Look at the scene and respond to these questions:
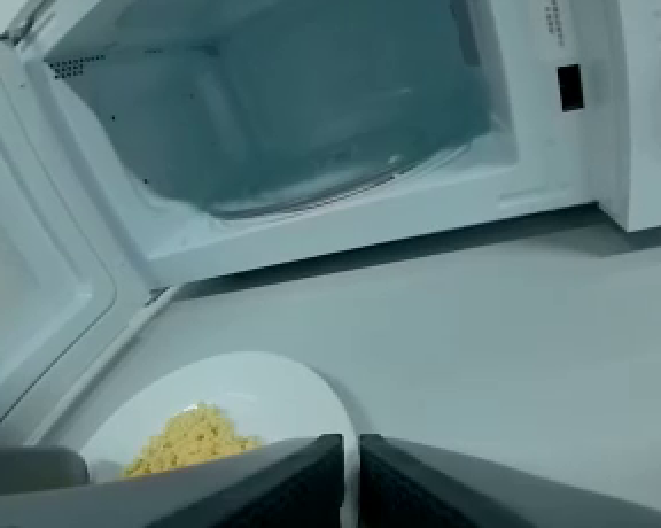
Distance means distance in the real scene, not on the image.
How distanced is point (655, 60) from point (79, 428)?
0.364m

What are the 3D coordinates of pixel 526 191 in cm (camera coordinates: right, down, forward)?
(10.8, -4.0, 17.2)

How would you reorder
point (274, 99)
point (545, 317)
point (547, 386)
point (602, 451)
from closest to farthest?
point (602, 451) < point (547, 386) < point (545, 317) < point (274, 99)

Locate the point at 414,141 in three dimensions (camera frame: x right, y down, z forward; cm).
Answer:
(7.3, -10.8, 29.0)

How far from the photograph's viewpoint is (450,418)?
119mm

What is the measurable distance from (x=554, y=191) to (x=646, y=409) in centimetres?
12.3

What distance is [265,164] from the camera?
0.453 m

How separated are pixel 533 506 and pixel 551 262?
0.460 feet

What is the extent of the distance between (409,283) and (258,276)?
13.2 centimetres

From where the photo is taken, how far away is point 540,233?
190mm

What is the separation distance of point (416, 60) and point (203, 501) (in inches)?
17.30

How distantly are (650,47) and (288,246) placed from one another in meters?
0.223

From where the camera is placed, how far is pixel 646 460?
0.245 feet

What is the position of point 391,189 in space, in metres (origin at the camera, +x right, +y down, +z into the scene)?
(0.037, -0.046, 0.207)

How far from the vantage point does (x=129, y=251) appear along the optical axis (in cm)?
26.3

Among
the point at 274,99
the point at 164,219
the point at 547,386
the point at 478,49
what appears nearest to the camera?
the point at 547,386

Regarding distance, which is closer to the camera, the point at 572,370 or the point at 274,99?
the point at 572,370

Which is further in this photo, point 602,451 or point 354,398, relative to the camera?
point 354,398

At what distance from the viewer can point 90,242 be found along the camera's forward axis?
0.236 m

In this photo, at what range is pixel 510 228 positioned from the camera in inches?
8.10

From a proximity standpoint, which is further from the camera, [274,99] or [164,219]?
[274,99]

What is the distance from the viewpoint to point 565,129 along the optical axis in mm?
148

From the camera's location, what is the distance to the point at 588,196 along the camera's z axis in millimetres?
162
